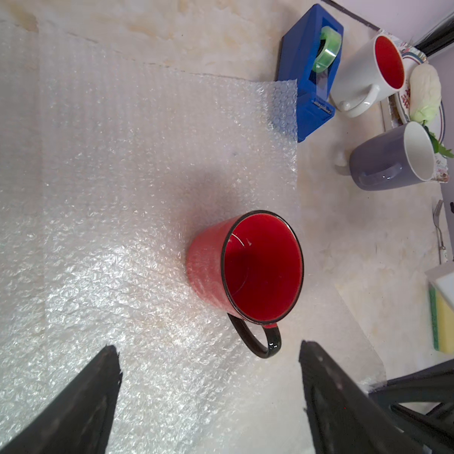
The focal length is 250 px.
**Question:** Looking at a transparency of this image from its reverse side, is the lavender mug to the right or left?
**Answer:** Left.

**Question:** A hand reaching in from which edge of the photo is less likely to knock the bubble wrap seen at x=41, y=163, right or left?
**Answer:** Right.

